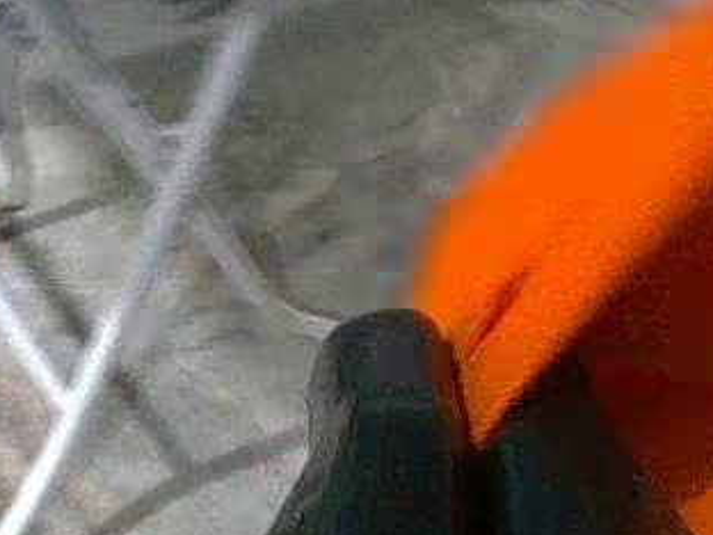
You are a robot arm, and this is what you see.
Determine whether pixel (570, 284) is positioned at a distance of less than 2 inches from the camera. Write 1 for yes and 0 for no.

0

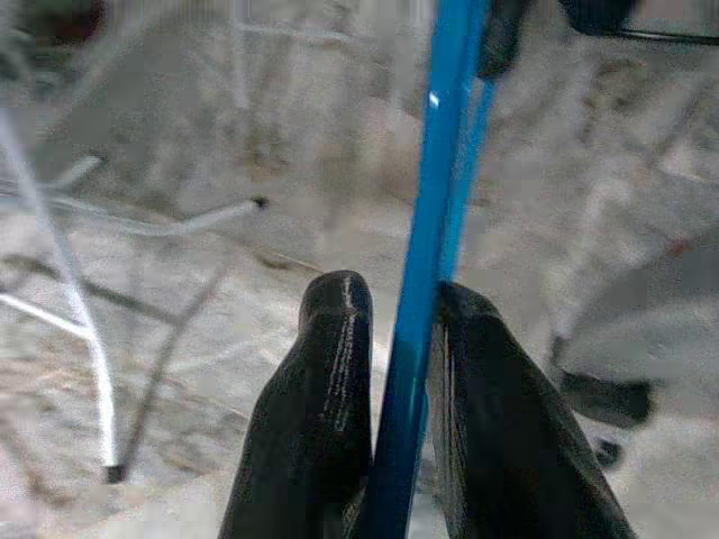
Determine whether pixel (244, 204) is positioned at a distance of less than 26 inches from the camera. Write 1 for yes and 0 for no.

0

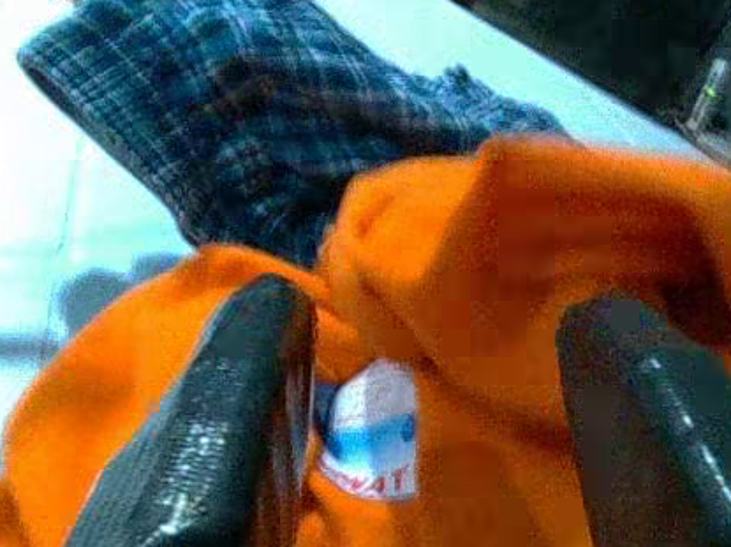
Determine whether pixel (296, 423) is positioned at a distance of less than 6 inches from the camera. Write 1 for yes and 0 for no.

1

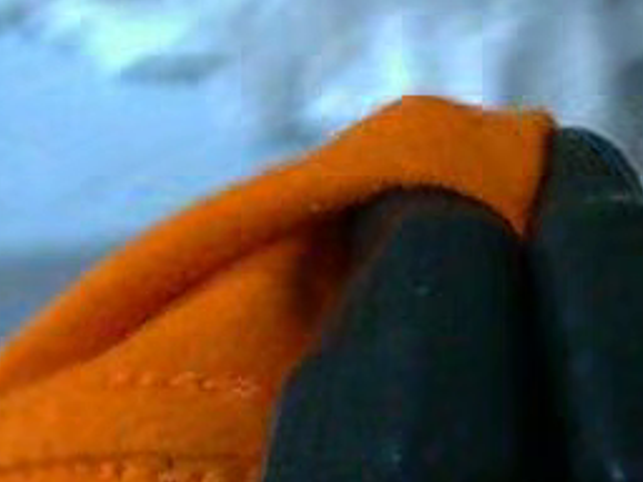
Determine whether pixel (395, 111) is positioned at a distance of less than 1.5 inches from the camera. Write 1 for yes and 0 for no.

0

